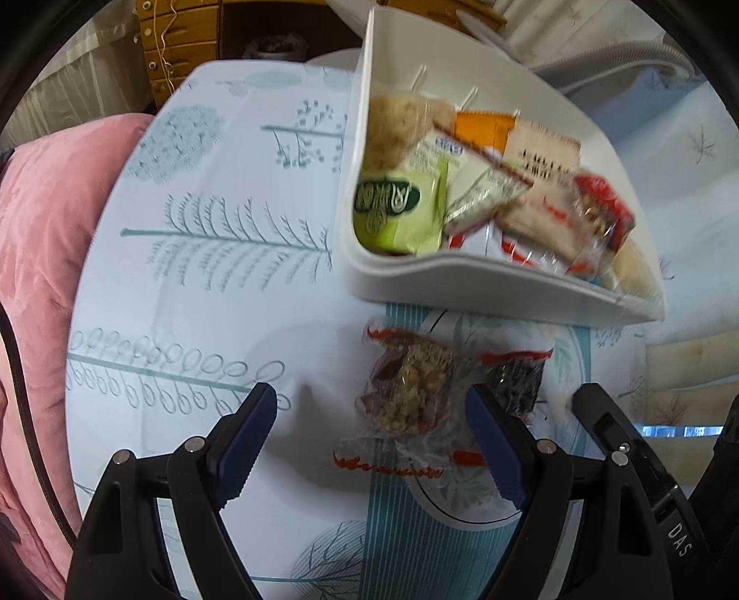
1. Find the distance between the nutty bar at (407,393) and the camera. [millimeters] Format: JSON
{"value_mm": 147}
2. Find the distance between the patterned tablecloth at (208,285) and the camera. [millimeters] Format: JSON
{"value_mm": 143}
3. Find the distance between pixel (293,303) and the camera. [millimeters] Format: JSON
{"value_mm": 155}
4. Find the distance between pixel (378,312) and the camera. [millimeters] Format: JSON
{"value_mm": 168}
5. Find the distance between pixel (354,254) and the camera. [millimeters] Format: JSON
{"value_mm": 102}
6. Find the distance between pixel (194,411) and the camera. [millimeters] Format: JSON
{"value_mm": 127}
